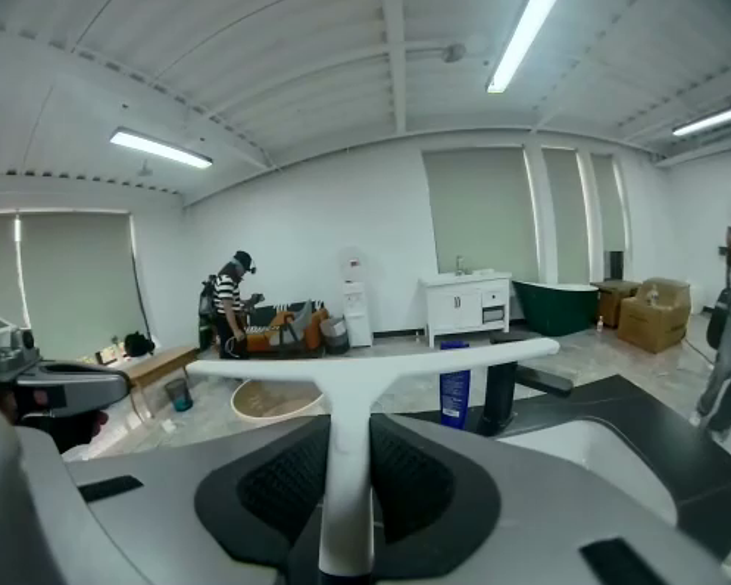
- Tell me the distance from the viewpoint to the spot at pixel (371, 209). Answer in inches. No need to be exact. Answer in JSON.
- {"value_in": 113}
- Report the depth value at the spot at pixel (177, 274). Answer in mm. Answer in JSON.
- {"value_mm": 2954}
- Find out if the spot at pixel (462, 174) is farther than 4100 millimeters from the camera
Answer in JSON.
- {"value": false}
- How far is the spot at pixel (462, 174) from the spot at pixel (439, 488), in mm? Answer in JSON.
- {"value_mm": 3381}
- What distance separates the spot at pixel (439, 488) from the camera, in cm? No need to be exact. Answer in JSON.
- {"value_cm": 7}
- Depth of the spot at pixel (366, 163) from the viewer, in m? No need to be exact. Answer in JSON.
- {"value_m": 2.79}
